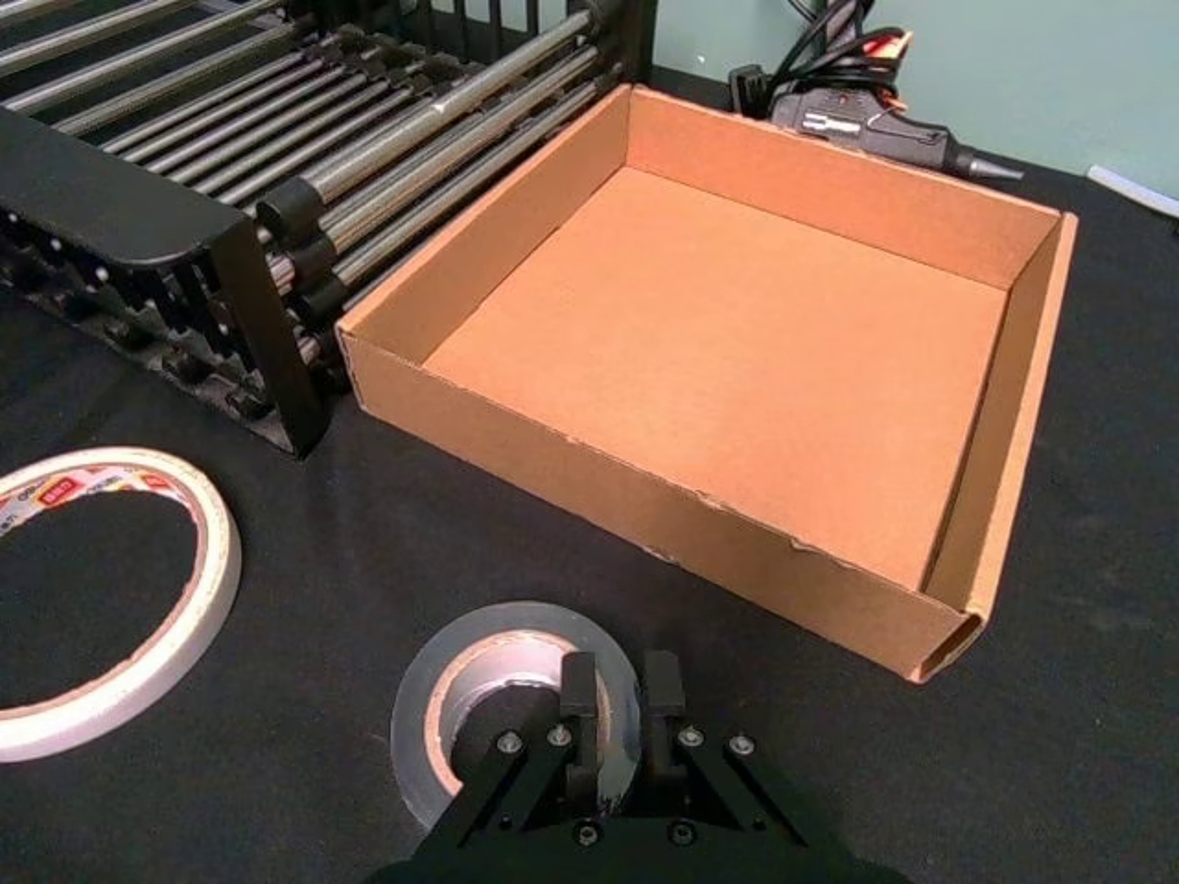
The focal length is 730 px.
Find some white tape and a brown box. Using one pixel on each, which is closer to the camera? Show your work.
White tape: pixel (63, 722), depth ~ 17.7 cm
Brown box: pixel (756, 345), depth ~ 28.5 cm
Comparison: 17.7 < 28.5
Closer: white tape
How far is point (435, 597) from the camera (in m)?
0.21
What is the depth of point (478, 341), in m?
0.28
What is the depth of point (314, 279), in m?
0.22
